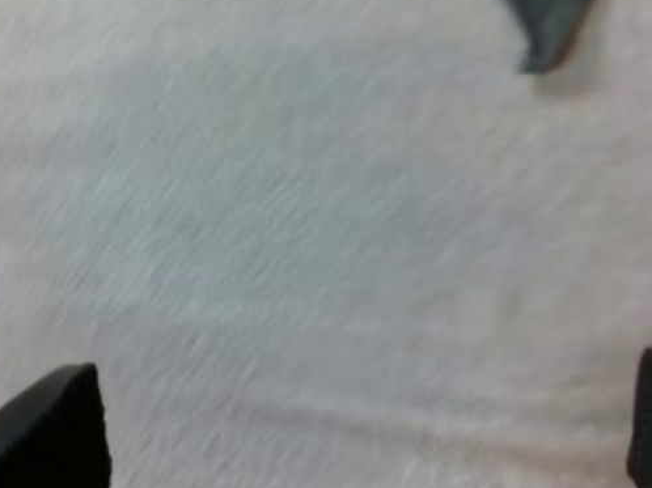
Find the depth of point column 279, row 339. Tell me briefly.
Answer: 0.412 metres, roughly.
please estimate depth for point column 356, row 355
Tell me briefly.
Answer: Roughly 0.390 metres from the viewpoint.
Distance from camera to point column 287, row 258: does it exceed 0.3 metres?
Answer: Yes
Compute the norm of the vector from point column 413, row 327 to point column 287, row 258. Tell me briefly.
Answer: Around 0.084 metres.
